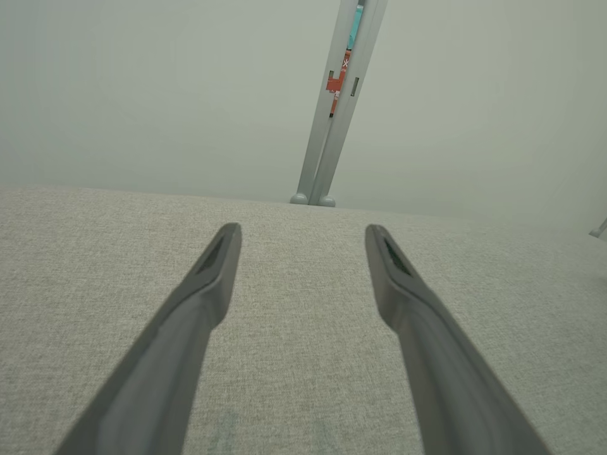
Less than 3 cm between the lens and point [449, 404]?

no

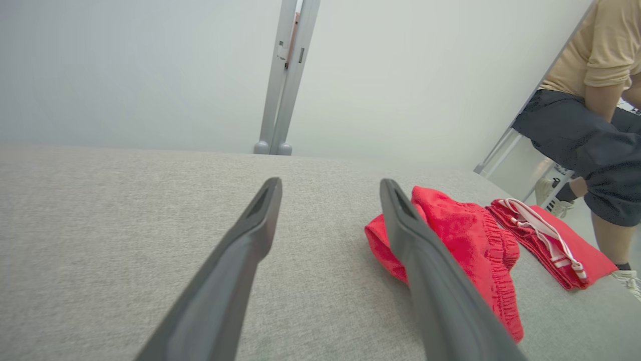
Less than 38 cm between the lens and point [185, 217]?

yes

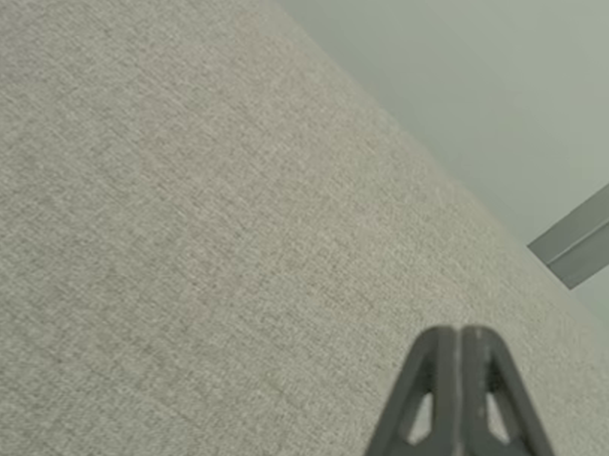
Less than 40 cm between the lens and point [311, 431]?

yes

